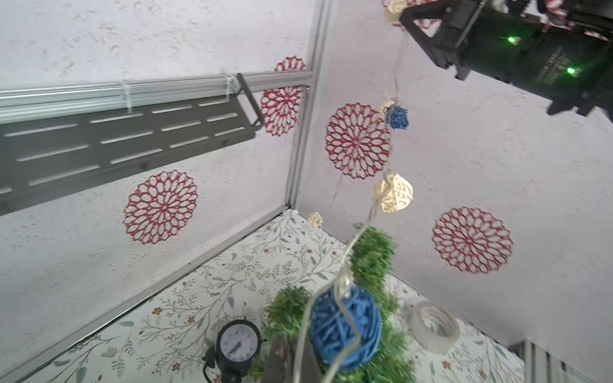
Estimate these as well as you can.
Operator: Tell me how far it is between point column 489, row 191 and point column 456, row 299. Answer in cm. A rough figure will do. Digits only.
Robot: 31
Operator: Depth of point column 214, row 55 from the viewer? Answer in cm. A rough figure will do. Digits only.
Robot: 50
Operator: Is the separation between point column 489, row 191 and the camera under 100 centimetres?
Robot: yes
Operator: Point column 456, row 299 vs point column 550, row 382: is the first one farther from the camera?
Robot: yes
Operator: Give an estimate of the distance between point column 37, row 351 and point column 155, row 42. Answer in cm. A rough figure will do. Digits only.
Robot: 55
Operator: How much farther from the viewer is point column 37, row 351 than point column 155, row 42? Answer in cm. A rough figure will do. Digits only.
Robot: 6
